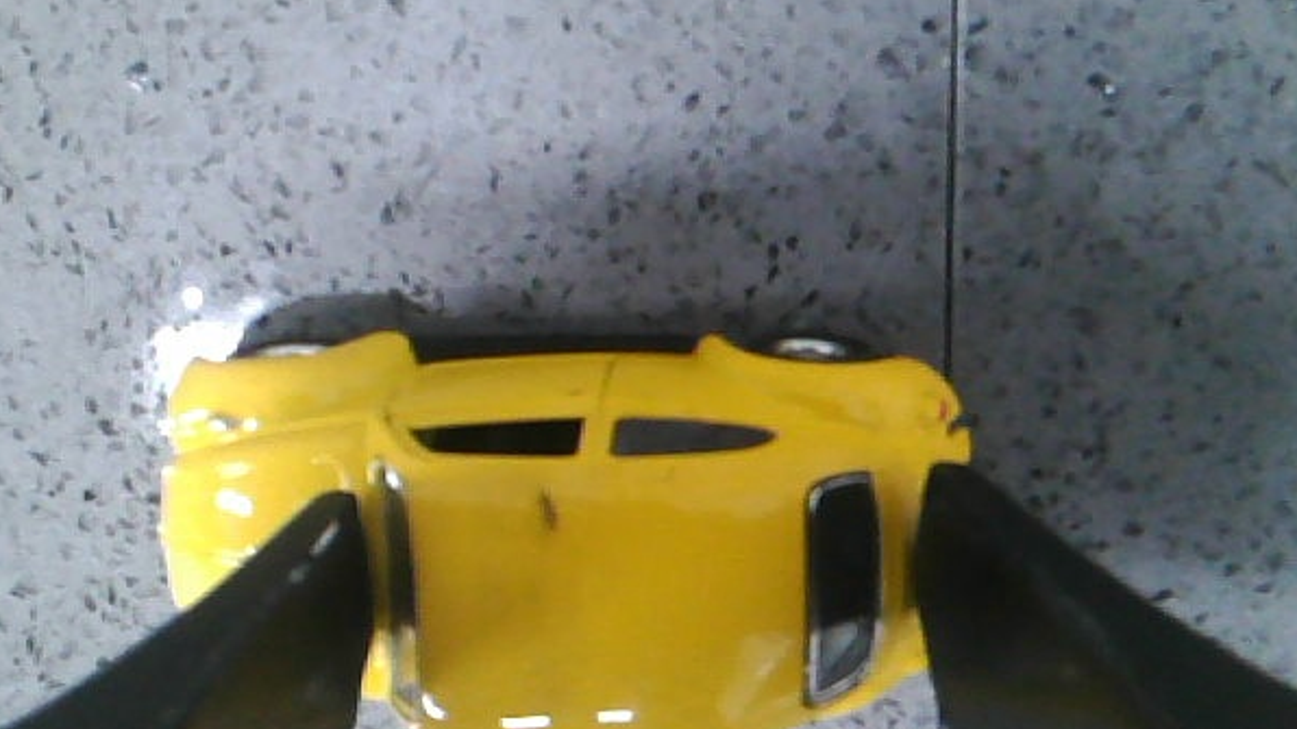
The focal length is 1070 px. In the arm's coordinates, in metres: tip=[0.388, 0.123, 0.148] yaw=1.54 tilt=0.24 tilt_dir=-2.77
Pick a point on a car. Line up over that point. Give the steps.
Car: at (643, 540)
Going straight down, the gripper lands at: (660, 560)
Error right in the picture ≈ -0.001 m
Error up in the picture ≈ 0.005 m
Picture right, in the arm's axes = (cos(yaw), sin(yaw)) = (cos(1.54), sin(1.54)) = (0.031, 1.000)
Picture up, in the arm's axes = (-sin(yaw), cos(yaw)) = (-1.000, 0.031)
Move = error right * picture right + error up * picture up = -0.001 * (0.031, 1.000) + 0.005 * (-1.000, 0.031) = (-0.005, -0.001) m
Target = tip + move = (0.388, 0.123) + (-0.005, -0.001) = (0.383, 0.122) m
Length of the move = sqrt((-0.005)^2 + (-0.001)^2) = 0.005 m
Already lined up (within 0.02 m)? 0.005 < 0.02, so yes
